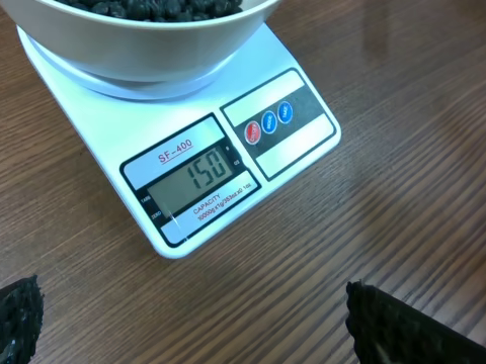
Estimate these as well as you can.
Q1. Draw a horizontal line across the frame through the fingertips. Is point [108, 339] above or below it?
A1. Point [108, 339] appears below the fingertips in the frame.

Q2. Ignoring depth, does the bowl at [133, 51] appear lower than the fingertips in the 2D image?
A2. No.

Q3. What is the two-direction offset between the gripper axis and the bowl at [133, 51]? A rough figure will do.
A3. It's 3 cm left and 6 cm up.

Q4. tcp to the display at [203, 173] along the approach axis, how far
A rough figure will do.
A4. 11 cm or so.

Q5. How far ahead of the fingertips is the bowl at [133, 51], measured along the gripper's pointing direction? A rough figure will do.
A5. 7 cm.

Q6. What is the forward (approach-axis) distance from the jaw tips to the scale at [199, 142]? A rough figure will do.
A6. 12 cm.

